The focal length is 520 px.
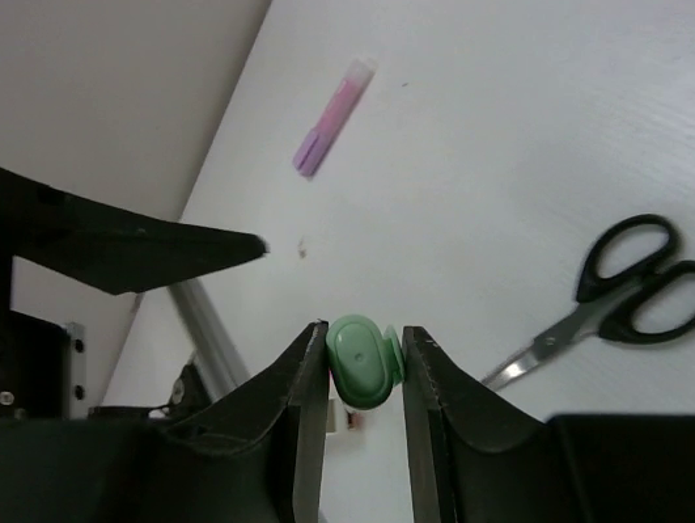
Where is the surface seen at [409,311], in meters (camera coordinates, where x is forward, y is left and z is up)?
(0.373, -0.045, -0.036)

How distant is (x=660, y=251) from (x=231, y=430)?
9.57 inches

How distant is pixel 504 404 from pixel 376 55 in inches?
16.67

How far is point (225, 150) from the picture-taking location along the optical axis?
653 millimetres

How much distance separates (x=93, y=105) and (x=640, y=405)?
0.63 m

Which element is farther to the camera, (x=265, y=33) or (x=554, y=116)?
(x=265, y=33)

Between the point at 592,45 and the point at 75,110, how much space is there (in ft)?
1.82

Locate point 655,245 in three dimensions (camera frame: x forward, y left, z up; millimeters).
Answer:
(254, -156, 8)

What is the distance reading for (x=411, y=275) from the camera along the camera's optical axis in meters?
0.38

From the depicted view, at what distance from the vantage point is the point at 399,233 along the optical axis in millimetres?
394

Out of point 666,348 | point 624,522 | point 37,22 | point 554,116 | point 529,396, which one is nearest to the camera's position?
point 624,522

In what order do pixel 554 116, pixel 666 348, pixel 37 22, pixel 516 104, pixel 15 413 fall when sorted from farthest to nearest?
pixel 37 22
pixel 516 104
pixel 554 116
pixel 666 348
pixel 15 413

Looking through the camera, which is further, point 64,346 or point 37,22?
point 37,22

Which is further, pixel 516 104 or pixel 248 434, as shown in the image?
pixel 516 104

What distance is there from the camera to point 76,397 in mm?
214

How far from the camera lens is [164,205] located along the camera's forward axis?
28.39 inches

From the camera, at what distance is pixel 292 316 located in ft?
1.58

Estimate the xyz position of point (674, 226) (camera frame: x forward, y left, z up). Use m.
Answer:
(0.244, -0.160, 0.017)

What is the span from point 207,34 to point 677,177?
563mm

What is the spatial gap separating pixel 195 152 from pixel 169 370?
29.0 cm

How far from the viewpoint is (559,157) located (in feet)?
1.00

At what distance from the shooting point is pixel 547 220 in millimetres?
303

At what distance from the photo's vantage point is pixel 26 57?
556 mm
